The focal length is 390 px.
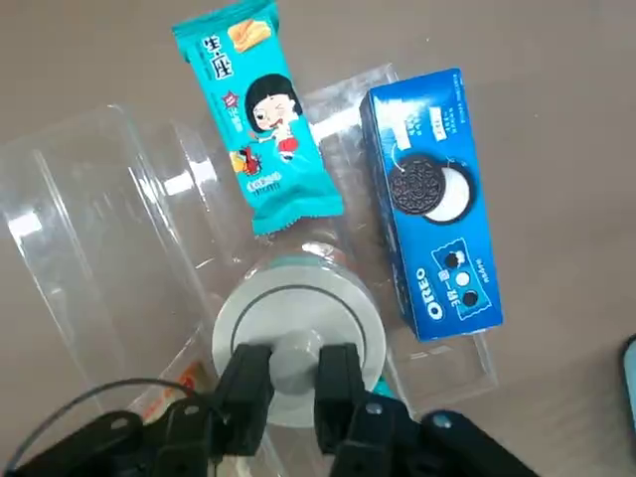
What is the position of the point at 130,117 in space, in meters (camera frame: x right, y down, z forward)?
(-0.159, -0.105, 0.320)

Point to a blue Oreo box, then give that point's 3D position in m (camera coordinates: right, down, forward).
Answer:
(432,204), at (0.074, -0.025, 0.255)

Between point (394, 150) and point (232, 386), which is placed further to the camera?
point (394, 150)

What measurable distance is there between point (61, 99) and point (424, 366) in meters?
0.393

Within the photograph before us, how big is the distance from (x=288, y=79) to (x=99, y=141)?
0.680ft

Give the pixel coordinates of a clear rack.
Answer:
[94,213]

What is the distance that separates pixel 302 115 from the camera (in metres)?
0.205

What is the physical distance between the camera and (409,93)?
245 millimetres

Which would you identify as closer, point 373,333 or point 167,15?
point 373,333

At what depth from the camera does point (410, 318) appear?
0.278m

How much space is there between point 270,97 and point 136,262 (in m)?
0.213

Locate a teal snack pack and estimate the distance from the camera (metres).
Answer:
(256, 110), 0.203 metres

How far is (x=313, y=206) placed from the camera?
8.74 inches

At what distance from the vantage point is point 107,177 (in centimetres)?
32.6

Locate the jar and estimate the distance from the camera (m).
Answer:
[310,260], 0.174 m

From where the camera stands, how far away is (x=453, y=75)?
244 millimetres

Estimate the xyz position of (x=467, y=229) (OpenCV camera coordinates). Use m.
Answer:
(0.098, -0.009, 0.257)

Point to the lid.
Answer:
[299,333]

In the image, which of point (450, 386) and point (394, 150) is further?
point (450, 386)

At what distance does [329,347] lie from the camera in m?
0.151

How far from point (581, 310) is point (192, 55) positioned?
38.3 centimetres

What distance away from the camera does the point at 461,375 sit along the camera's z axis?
1.183ft
